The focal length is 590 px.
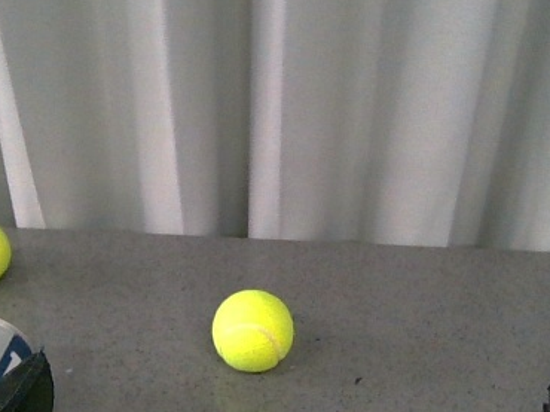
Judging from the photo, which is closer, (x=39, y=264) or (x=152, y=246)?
(x=39, y=264)

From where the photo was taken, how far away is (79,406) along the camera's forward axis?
44.6 centimetres

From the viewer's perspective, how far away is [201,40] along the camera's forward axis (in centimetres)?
59.1

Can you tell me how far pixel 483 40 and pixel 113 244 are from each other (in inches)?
17.31

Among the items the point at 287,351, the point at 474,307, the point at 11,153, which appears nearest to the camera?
the point at 287,351

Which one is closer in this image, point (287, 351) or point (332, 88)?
point (287, 351)

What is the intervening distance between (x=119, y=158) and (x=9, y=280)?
0.18 m

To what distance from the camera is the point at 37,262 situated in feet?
2.06

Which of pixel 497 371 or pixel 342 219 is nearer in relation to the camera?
pixel 497 371

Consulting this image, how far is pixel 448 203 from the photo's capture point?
67.2 cm

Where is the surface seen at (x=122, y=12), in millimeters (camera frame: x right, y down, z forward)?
(-151, -191, 588)

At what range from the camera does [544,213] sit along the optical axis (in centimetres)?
69.4

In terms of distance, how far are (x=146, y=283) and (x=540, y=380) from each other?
377 millimetres

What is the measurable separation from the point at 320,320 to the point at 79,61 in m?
0.36

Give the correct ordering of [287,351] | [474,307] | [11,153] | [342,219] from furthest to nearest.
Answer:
[342,219]
[11,153]
[474,307]
[287,351]

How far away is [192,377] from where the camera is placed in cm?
48.2

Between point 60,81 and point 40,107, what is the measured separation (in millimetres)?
35

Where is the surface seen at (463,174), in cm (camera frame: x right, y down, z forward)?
(20.7, -3.4, 66.9)

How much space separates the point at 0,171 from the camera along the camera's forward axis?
685 mm

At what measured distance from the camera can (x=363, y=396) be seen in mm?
474

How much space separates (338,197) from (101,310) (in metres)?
0.30

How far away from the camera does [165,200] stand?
2.229 feet

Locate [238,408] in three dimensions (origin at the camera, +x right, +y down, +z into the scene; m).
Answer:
(-0.029, 0.158, 0.454)
